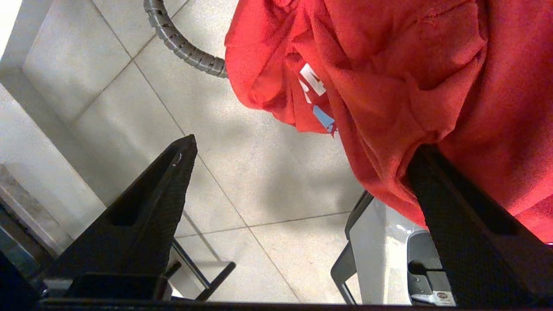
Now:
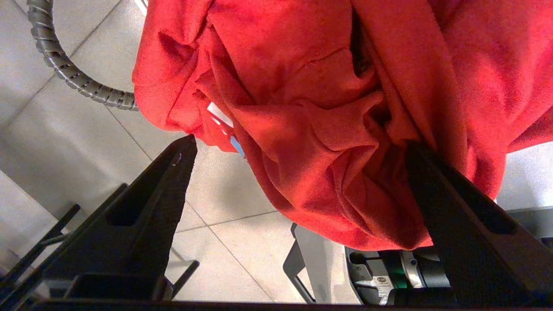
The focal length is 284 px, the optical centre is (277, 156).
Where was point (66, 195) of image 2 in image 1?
[117, 187]
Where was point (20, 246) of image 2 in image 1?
[75, 231]
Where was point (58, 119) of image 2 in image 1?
[119, 114]
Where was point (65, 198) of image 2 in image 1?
[116, 188]
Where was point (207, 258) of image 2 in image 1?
[244, 260]
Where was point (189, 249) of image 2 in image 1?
[227, 250]
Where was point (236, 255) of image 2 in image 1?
[274, 259]
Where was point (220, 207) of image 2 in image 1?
[263, 209]
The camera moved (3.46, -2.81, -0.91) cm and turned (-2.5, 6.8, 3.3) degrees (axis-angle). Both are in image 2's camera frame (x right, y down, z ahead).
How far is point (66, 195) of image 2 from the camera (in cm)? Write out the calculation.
Match in image 1: (117, 187)
Lens distortion: small
Without the rotation = (117, 187) rotated by (2.5, -6.8, -3.3) degrees = (72, 187)
Parallax in y = 187 − 195 = -8 px, too small to triangulate
Depth ≈ 98.4 cm
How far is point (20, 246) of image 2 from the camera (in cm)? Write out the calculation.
Match in image 1: (75, 231)
Lens distortion: small
Without the rotation = (75, 231) rotated by (2.5, -6.8, -3.3) degrees = (27, 238)
Parallax in y = 238 − 246 = -8 px, too small to triangulate
Depth ≈ 103.1 cm
